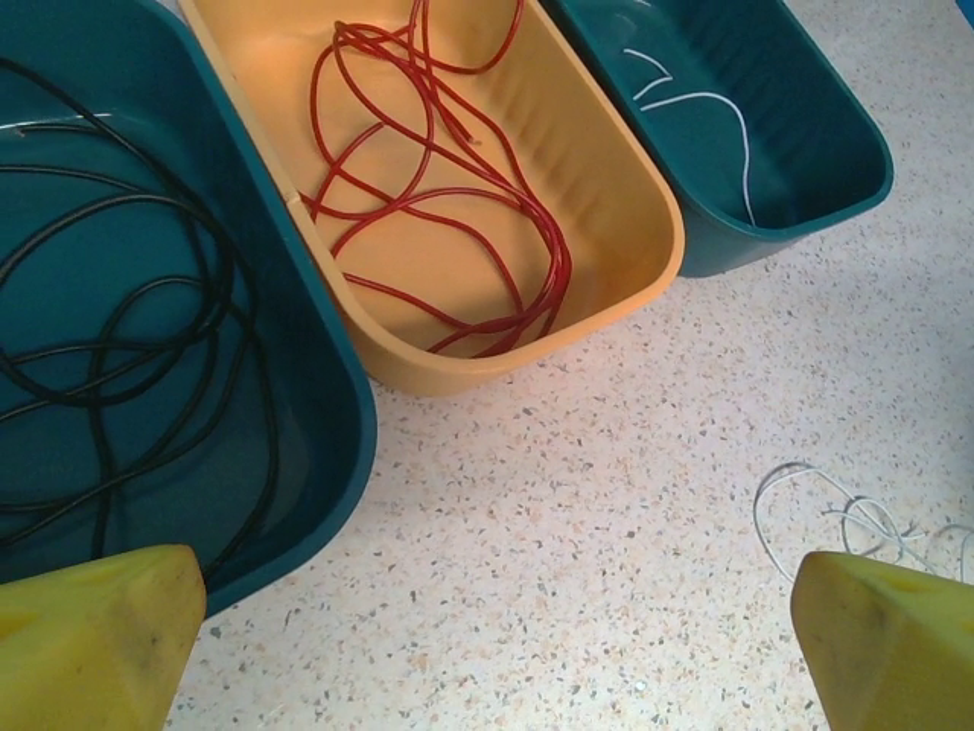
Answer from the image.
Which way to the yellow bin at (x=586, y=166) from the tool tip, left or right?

right

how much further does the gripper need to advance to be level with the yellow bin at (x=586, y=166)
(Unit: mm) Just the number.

251

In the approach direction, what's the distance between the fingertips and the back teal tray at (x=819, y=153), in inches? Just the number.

12.7

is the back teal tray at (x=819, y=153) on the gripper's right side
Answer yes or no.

Yes.

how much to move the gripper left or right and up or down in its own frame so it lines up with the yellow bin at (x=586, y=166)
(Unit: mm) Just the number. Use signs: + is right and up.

[45, 25]

